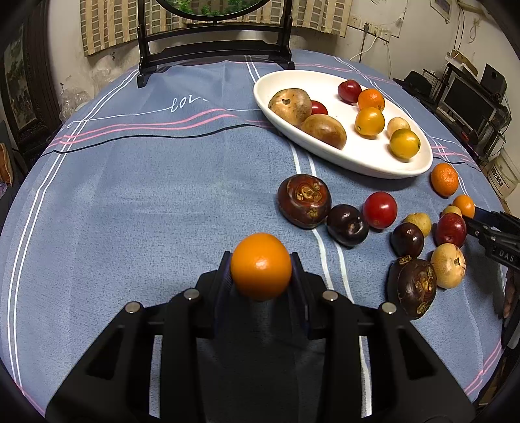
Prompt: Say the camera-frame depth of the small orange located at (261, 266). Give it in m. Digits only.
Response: 0.094

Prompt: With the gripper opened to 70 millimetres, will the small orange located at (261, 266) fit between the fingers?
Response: Yes

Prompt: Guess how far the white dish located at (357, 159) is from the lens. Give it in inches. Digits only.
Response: 5.8

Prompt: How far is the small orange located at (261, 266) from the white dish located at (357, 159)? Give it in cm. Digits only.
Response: 11.6

